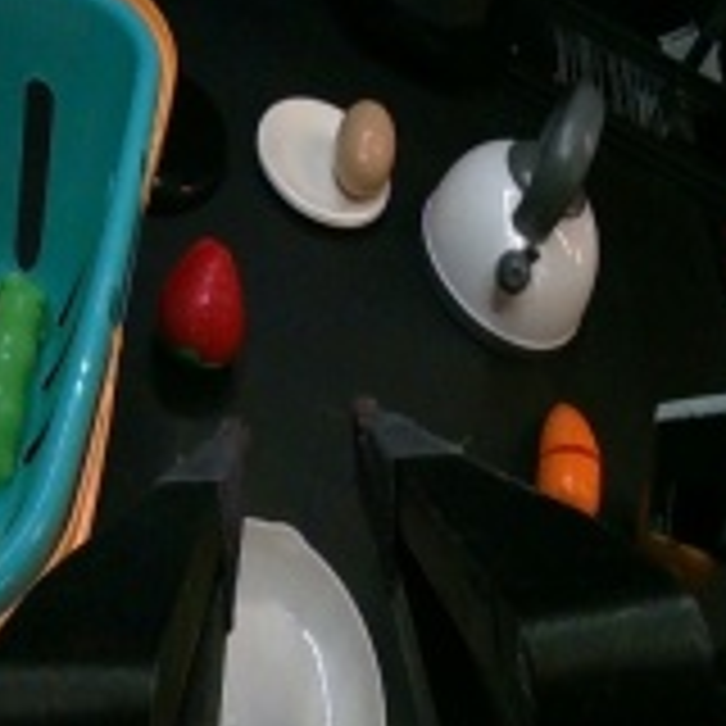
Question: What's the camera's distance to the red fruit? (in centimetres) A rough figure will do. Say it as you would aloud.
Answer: Thirty-seven centimetres.

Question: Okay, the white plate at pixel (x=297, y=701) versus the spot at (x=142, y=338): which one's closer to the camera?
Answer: The white plate at pixel (x=297, y=701).

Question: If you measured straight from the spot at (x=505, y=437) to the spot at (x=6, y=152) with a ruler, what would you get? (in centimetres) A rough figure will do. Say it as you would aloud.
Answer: Thirty-two centimetres.

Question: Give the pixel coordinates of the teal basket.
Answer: (x=97, y=111)

